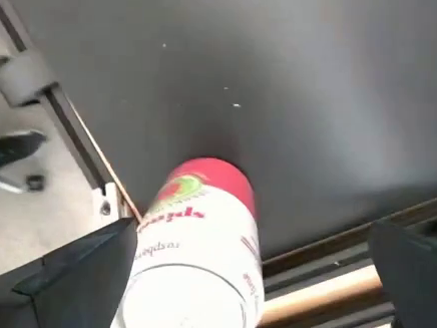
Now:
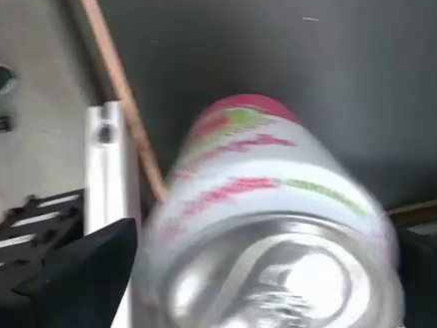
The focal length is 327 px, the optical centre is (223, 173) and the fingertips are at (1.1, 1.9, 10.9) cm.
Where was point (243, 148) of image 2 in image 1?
[171, 219]
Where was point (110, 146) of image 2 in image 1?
[108, 217]
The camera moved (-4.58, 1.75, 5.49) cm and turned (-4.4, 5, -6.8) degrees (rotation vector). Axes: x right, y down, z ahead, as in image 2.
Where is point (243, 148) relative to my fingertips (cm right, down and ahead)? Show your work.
Same point in image 1: (171, 219)
Lens distortion: small
Corrected for the turn = (171, 219) rotated by (4.4, -5, 6.8) degrees = (138, 186)
Shift in x = 138 - 243 = -105 px
Pixels from centre = 138 - 223 = -85 px
Depth = (focal length * move right - pixels from centre * move ahead) / shift = (327 * (-4.58) - (-85) * 5.49) / (-105) = (-1497.66 - (-466.65)) / (-105) = -1031.01 / (-105) = 9.8 cm
Right of the camera = (x - centre x) * depth / focal length = (243 - 223) * 9.8 / 327 = 0.6 cm
Down from the camera = (y - centre y) * depth / focal length = (148 - 173) * 9.8 / 327 = -0.7 cm
Offset = (right, down, depth) - fingertips = (0.6, -0.7, 9.8) - (1.1, 1.9, 10.9) = (-0.5, -2.6, -1.1) cm
Between the fingers? no
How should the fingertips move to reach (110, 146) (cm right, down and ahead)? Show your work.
Same point in image 1: (108, 217)
Lens distortion: small
Corrected for the turn = (108, 217) rotated by (4.4, -5, 6.8) degrees = (73, 177)
Shift in x = 73 - 110 = -37 px
Pixels from centre = 73 - 223 = -150 px
Depth = (focal length * move right - pixels from centre * move ahead) / shift = (327 * (-4.58) - (-150) * 5.49) / (-37) = (-1497.66 - (-823.5)) / (-37) = -674.16 / (-37) = 18.2 cm
Right of the camera = (x - centre x) * depth / focal length = (110 - 223) * 18.2 / 327 = -6.3 cm
Down from the camera = (y - centre y) * depth / focal length = (146 - 173) * 18.2 / 327 = -1.5 cm
Offset = (right, down, depth) - fingertips = (-6.3, -1.5, 18.2) - (1.1, 1.9, 10.9) = (-7.4, -3.4, 7.3) cm
Between the fingers? no
